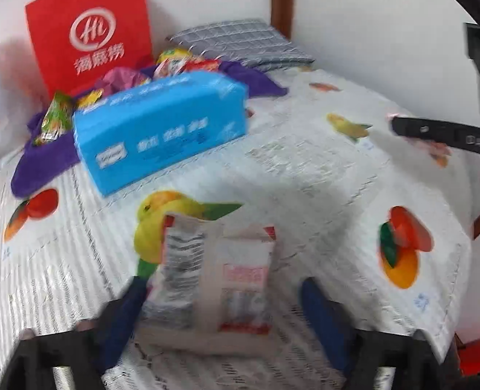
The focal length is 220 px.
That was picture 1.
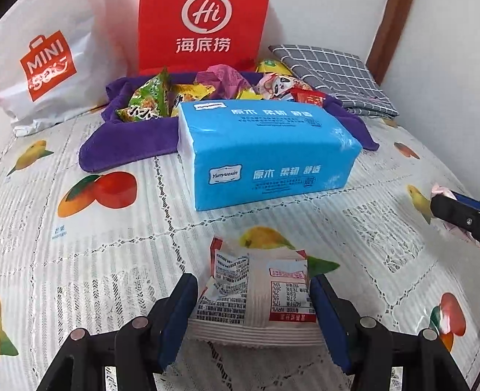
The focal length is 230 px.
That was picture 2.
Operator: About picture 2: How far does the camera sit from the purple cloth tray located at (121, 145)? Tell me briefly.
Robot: Around 7.8 inches.
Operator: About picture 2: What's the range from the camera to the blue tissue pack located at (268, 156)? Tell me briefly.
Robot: The blue tissue pack located at (268, 156) sits about 6.4 inches away.
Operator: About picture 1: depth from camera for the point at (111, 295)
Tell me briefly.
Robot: The depth is 4.1 inches.
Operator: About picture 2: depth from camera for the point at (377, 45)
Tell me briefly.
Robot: I'd estimate 20.6 inches.
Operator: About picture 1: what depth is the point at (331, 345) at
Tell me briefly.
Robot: 2.6 inches.
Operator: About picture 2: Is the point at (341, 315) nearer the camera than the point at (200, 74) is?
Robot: yes
